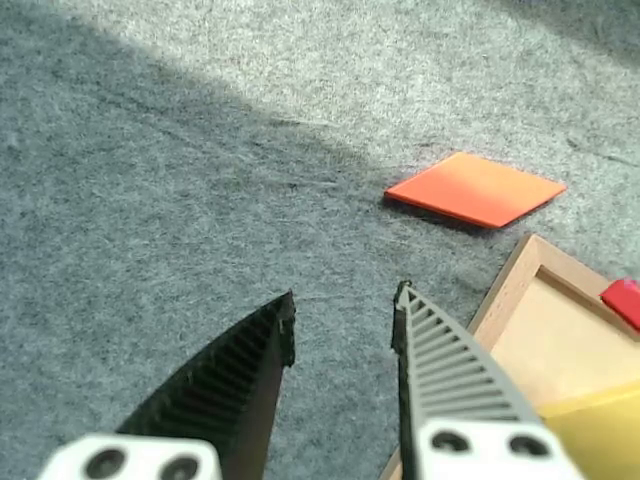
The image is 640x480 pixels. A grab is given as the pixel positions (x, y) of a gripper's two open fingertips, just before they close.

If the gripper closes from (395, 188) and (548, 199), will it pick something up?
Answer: No

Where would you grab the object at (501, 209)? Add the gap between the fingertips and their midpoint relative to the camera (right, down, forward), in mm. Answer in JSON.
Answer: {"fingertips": [[455, 248], [486, 137]], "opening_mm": 49, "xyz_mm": [63, -20, 189]}

